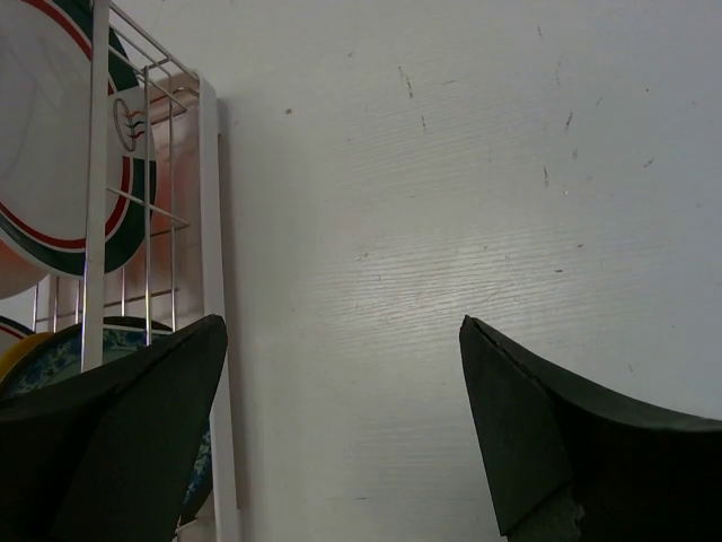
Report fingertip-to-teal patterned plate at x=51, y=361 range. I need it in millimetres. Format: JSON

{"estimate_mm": 237}

